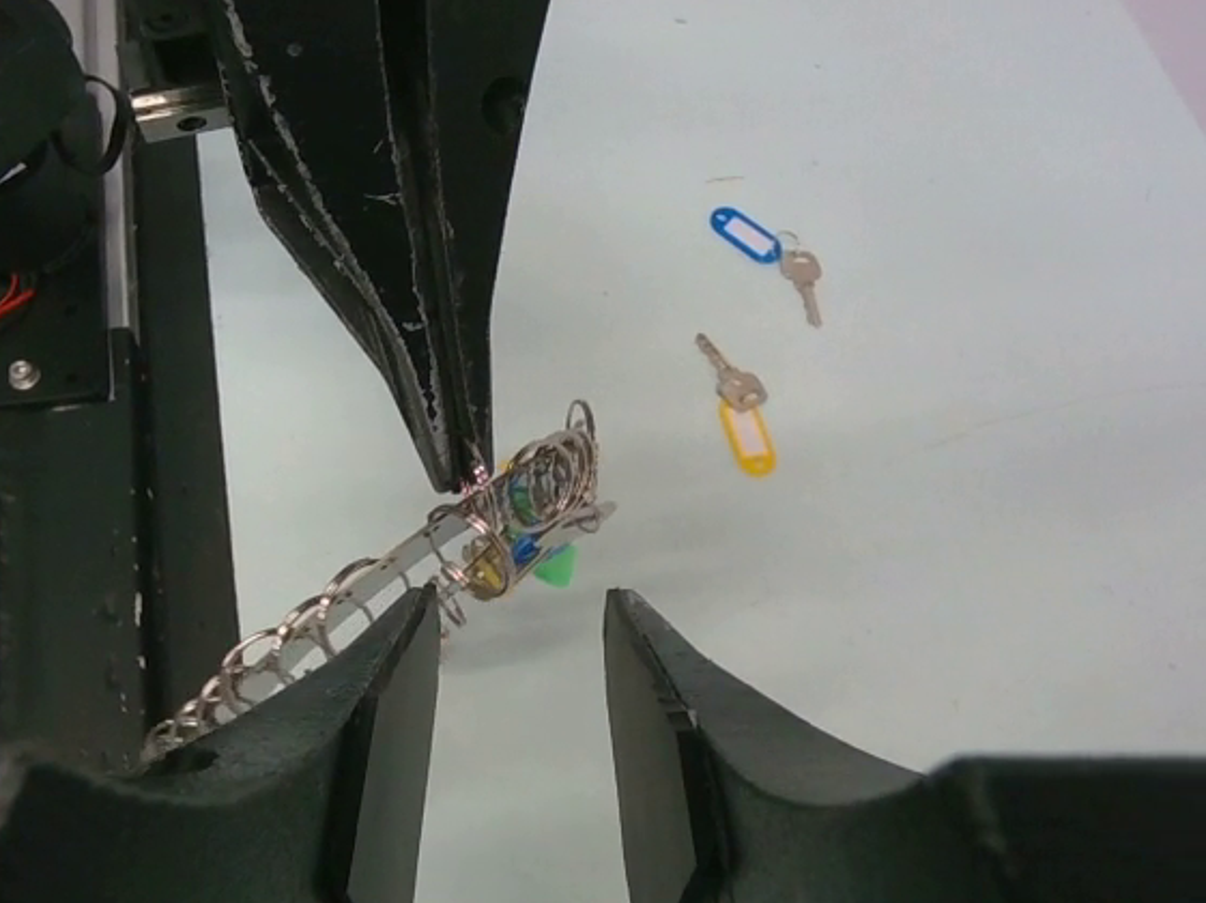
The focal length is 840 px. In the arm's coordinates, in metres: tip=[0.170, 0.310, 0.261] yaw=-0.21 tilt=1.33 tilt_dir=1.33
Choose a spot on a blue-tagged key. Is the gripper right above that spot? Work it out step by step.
Blue-tagged key: pixel (729, 224)
Where the gripper would land: (448, 781)
Offset right in the picture ≈ 0.157 m
Offset up in the picture ≈ 0.326 m
Picture right, in the arm's axes = (cos(yaw), sin(yaw)) = (cos(-0.21), sin(-0.21)) = (0.978, -0.208)
Picture up, in the arm's axes = (-sin(yaw), cos(yaw)) = (0.208, 0.978)
Move = offset right * picture right + offset up * picture up = 0.157 * (0.978, -0.208) + 0.326 * (0.208, 0.978) = (0.221, 0.286) m
New position = tip + move = (0.170, 0.310) + (0.221, 0.286) = (0.391, 0.596) m
Distance to move = sqrt(0.221^2 + 0.286^2) = 0.361 m
Lined up (within 0.02 m)? 0.361 >= 0.02, so no
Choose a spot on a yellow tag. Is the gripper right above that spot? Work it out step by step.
Yellow tag: pixel (755, 459)
Where the gripper would land: (448, 781)
Offset right in the picture ≈ 0.157 m
Offset up in the picture ≈ 0.168 m
Picture right, in the arm's axes = (cos(yaw), sin(yaw)) = (cos(-0.21), sin(-0.21)) = (0.978, -0.208)
Picture up, in the arm's axes = (-sin(yaw), cos(yaw)) = (0.208, 0.978)
Move = offset right * picture right + offset up * picture up = 0.157 * (0.978, -0.208) + 0.168 * (0.208, 0.978) = (0.188, 0.132) m
New position = tip + move = (0.170, 0.310) + (0.188, 0.132) = (0.358, 0.442) m
Distance to move = sqrt(0.188^2 + 0.132^2) = 0.230 m
Lined up (within 0.02 m)? 0.230 >= 0.02, so no
